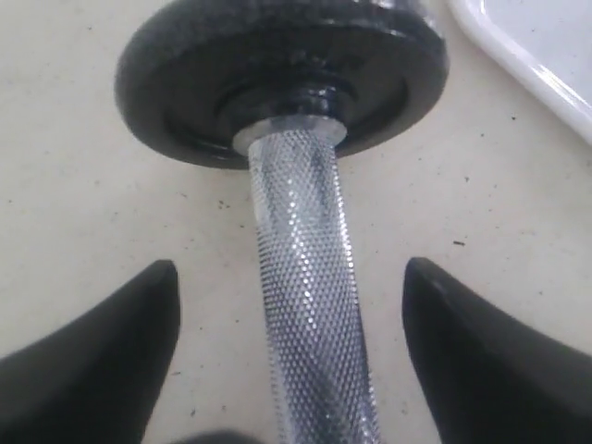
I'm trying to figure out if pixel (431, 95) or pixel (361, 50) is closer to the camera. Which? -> pixel (361, 50)
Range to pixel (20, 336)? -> 157 millimeters
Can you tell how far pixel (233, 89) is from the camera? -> 107 millimeters
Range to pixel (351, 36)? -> 93 millimeters
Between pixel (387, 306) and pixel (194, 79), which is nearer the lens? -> pixel (194, 79)
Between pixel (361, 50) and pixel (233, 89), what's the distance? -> 30 millimeters
